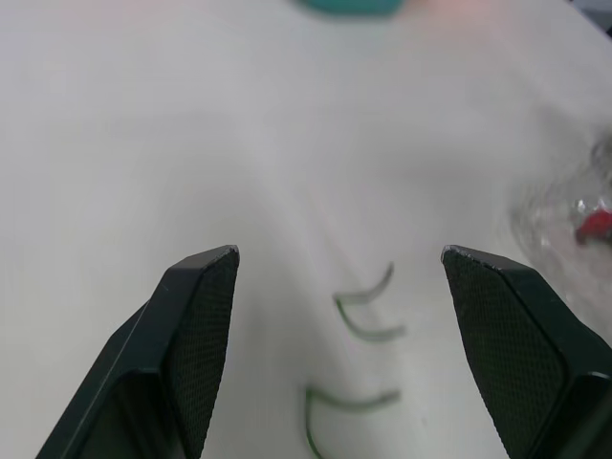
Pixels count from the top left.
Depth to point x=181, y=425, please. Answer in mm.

64

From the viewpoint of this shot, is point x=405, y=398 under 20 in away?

yes

